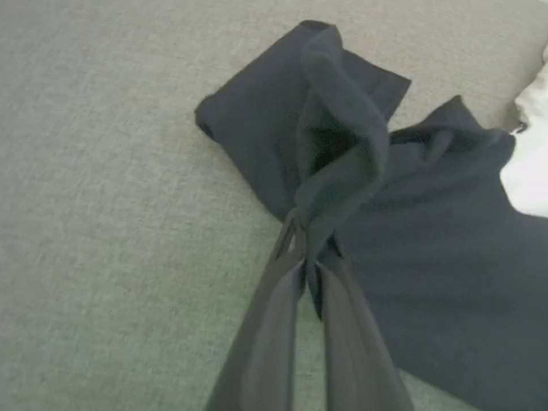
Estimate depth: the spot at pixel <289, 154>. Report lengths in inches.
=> 6.1 inches
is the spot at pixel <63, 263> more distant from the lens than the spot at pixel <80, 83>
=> no
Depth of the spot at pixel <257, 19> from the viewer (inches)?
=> 7.6 inches
